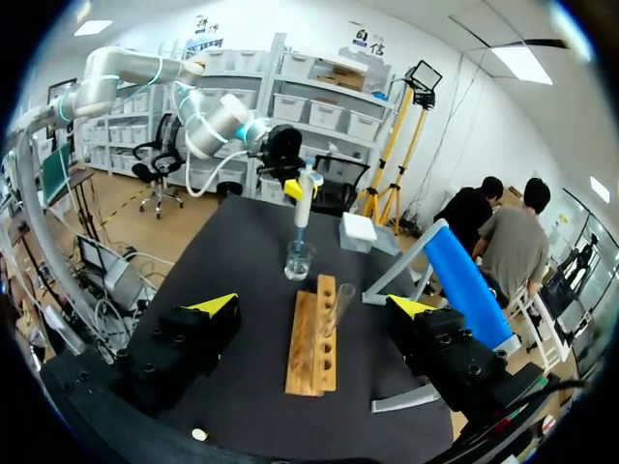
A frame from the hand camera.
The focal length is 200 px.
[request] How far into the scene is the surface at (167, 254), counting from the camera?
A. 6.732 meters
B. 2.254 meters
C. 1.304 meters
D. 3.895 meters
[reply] C
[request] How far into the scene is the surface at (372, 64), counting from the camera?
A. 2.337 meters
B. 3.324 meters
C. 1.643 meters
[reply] C
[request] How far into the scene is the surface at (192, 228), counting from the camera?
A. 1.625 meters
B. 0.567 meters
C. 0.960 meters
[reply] A
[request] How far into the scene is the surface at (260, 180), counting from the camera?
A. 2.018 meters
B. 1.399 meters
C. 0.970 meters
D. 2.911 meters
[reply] A
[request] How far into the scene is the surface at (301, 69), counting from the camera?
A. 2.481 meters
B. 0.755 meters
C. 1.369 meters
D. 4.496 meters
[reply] C
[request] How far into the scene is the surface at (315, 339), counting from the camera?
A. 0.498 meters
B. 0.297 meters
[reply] B
